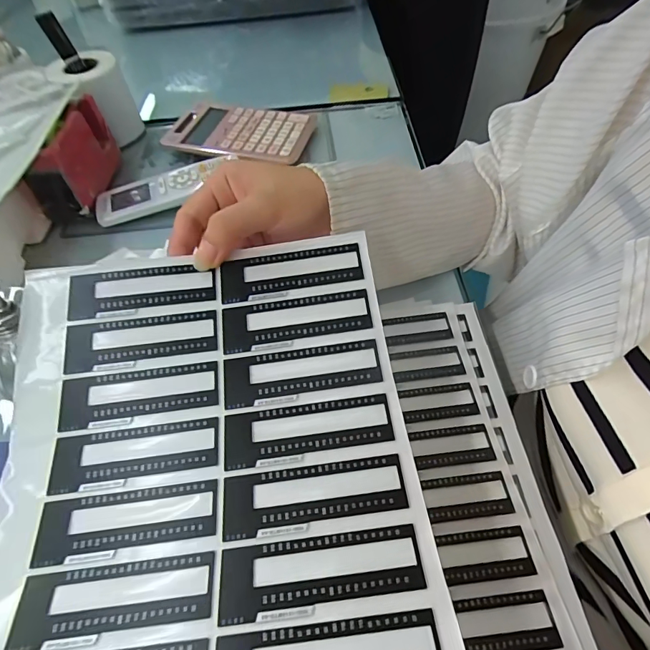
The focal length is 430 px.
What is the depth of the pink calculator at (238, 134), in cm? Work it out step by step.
Edges: (173, 125), (309, 139)
Real size ≈ 17.6 cm
Size in the image = √((309 - 173)² + (139 - 125)²) = 137 px
Depth = focal length × real size / size in the image = 430 × 17.6 / 137 = 55.2 cm
